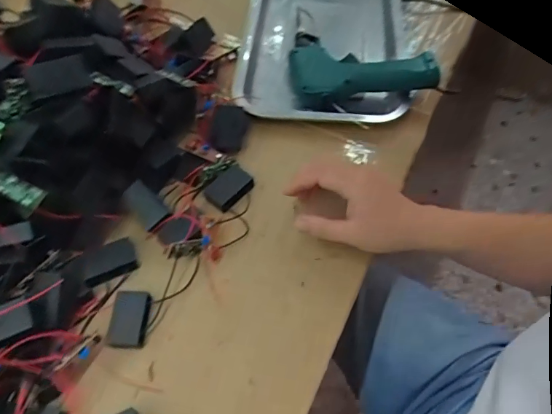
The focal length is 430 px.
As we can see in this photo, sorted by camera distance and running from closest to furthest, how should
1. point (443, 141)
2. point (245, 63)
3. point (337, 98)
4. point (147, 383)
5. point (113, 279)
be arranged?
1. point (147, 383)
2. point (113, 279)
3. point (337, 98)
4. point (245, 63)
5. point (443, 141)

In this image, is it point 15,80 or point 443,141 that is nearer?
point 15,80

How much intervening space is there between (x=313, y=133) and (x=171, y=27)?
0.26m

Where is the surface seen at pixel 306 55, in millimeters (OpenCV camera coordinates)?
(38, -187, 536)

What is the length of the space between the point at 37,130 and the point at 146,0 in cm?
37.6

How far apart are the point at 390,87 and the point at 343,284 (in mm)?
246

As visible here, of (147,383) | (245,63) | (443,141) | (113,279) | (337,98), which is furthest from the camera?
(443,141)

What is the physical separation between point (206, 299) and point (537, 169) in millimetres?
1446

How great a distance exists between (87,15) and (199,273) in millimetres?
299

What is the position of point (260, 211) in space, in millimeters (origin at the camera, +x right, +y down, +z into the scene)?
(-16, 4, 446)

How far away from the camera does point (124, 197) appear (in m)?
0.42

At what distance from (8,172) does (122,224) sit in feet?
0.36

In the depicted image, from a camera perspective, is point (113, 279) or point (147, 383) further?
point (113, 279)

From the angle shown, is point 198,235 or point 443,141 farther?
point 443,141

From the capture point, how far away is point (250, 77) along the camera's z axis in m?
0.53

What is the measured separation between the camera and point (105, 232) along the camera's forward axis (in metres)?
0.42

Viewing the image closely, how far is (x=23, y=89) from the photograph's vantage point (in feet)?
1.23

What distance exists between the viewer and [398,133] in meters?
0.50

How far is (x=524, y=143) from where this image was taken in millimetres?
1539

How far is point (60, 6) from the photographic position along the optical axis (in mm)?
439

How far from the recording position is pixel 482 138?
1472 mm

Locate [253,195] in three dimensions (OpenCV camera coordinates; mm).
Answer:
(-24, -12, 463)

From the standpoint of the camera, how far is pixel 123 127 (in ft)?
1.41
